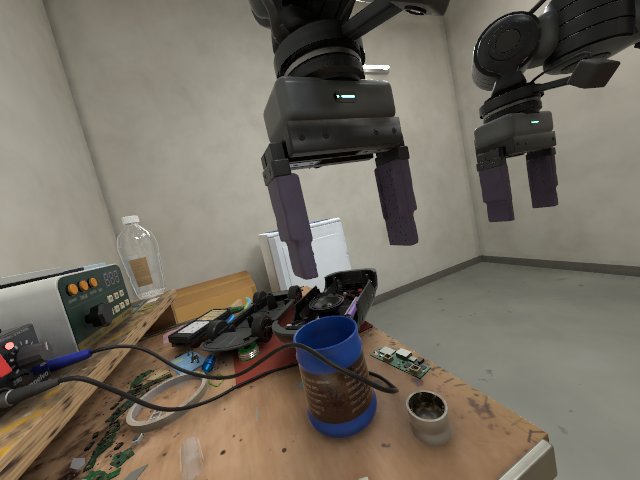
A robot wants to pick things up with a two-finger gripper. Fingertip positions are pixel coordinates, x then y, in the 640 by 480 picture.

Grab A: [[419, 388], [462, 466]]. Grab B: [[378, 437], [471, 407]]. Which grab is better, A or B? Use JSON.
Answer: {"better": "A", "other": "blocked"}

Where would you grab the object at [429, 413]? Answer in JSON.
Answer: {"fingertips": [[410, 385], [449, 477]]}

